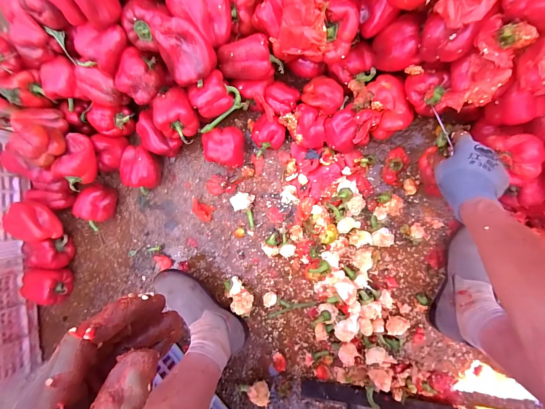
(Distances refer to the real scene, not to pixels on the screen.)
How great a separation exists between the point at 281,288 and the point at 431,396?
375mm

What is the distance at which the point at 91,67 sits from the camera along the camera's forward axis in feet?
1.687

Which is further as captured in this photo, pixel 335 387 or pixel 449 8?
pixel 335 387

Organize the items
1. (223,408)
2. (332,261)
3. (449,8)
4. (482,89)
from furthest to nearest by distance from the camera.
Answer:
1. (223,408)
2. (332,261)
3. (482,89)
4. (449,8)

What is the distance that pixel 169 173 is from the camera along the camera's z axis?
0.654m

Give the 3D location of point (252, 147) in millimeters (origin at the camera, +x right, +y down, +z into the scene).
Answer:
(-44, -124, 618)

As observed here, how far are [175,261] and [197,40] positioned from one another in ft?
1.518

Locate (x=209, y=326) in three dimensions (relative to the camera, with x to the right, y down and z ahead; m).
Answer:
(-0.123, 0.241, 0.553)

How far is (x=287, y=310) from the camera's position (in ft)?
2.040

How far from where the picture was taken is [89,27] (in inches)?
18.57

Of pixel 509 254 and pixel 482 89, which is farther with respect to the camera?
pixel 482 89

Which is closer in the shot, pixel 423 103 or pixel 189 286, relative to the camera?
pixel 423 103

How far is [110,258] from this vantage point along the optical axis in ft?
2.257

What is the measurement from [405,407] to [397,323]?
166 mm

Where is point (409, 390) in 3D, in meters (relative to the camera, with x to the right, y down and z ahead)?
(0.281, 0.381, 0.576)

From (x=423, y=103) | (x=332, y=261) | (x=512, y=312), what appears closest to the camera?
(x=512, y=312)

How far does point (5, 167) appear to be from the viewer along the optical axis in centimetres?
64.2

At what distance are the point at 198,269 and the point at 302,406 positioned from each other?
1.255 ft

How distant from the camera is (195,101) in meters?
0.519

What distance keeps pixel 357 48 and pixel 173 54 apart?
31.8 centimetres

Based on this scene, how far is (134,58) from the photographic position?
0.491 metres

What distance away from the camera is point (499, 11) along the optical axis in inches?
14.75

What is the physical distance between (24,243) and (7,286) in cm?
10.2
